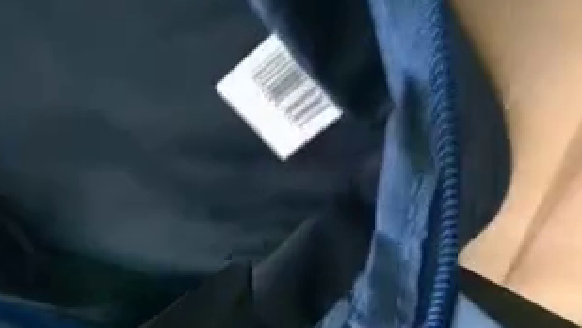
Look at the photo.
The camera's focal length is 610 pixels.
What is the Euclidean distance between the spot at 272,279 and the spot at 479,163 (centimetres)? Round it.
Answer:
Roughly 8 centimetres.
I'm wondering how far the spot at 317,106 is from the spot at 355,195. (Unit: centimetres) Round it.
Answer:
Roughly 3 centimetres.
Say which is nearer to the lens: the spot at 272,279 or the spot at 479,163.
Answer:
The spot at 479,163.
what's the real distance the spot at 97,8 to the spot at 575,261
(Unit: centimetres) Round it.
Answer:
Roughly 17 centimetres.
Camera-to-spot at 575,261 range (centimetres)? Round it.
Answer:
Roughly 19 centimetres.
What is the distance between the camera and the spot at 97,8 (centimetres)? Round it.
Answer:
Roughly 18 centimetres.
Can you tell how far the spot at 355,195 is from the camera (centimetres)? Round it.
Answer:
Roughly 19 centimetres.
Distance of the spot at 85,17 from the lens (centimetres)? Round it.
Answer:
Roughly 18 centimetres.
